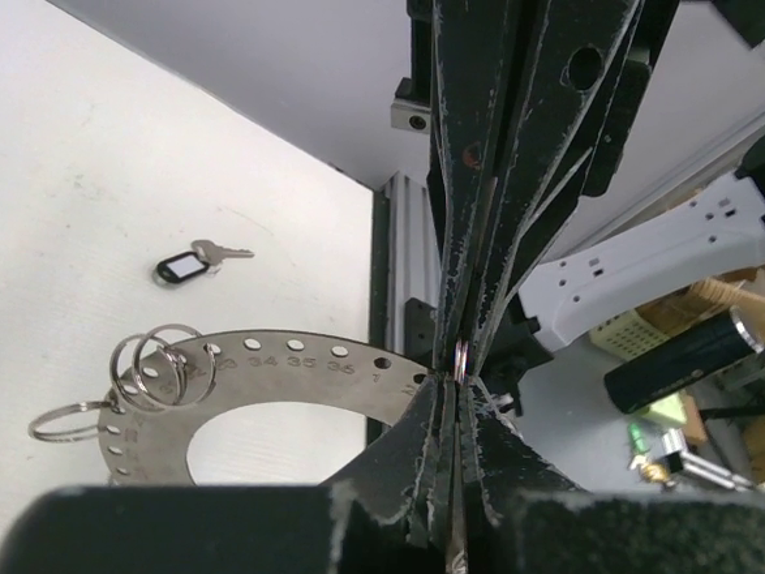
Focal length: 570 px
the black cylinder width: 66 millimetres
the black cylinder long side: 210 millimetres
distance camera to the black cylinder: 738 millimetres
